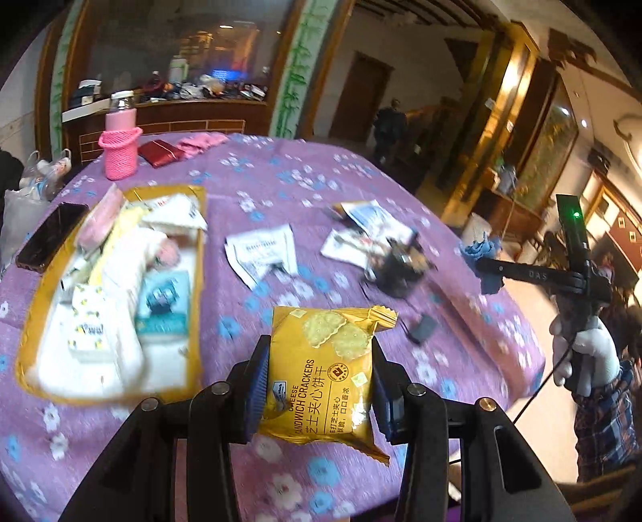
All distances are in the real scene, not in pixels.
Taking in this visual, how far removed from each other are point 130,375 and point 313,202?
1.325 feet

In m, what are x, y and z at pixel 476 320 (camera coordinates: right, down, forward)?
(0.240, 0.065, 0.313)

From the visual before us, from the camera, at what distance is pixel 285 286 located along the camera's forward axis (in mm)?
275

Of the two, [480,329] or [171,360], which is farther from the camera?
[480,329]

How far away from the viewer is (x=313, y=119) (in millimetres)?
1226

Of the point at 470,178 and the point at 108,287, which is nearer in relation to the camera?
the point at 108,287

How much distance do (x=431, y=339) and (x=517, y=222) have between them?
3713 mm

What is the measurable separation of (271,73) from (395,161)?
258.8 cm

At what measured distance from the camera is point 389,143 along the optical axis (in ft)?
9.652

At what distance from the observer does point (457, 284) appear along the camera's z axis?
37.2cm

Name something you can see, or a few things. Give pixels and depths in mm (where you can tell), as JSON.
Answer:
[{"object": "pink knitted bottle holder", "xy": [120, 152]}, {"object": "red wallet", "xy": [160, 152], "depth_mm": 432}, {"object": "black phone", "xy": [50, 237]}, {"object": "purple flowered tablecloth", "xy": [281, 176], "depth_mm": 507}, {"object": "yellow cheese cracker packet", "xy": [325, 369], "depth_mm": 95}, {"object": "pink cloth", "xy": [202, 141], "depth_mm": 507}]

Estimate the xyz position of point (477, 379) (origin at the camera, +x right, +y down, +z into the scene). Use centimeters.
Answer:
(18.9, 12.1, 22.8)

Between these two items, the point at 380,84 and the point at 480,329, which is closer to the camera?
the point at 480,329

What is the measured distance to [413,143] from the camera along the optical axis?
3029 mm

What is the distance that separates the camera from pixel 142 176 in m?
0.381

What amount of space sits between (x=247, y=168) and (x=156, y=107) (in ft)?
2.930

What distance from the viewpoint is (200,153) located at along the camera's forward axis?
51.1 centimetres

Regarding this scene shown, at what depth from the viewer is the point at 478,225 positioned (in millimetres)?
2158
